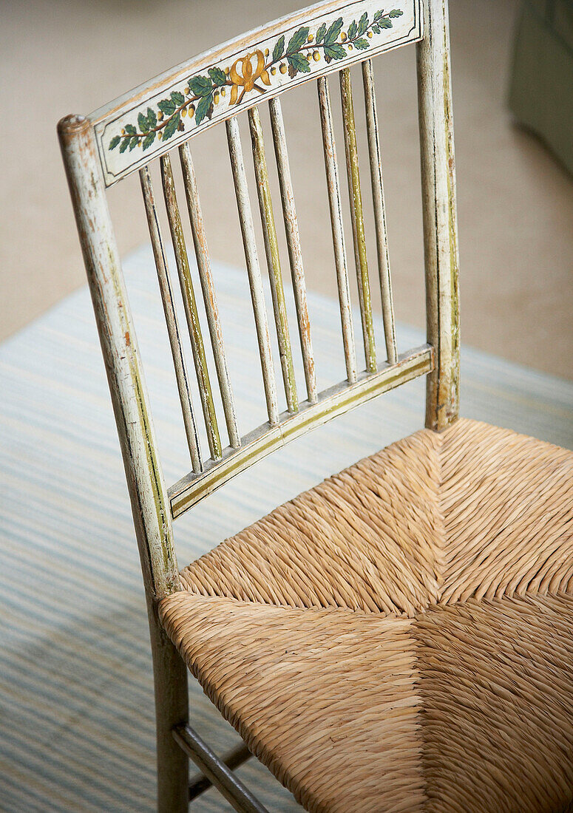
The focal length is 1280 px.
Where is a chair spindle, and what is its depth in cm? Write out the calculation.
Pixel: (336, 228)
Edges: (321, 76), (353, 381)
Apparent size = sqrt((353 - 321)^2 + (381 - 76)^2) = 307 px
Real size: about 29.0 cm
Distance = focal length * real size / apparent size = 1280 * 29.0 / 307 = 120.9 cm
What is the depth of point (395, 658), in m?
1.13
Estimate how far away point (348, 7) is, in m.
1.16
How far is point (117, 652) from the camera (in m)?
1.67
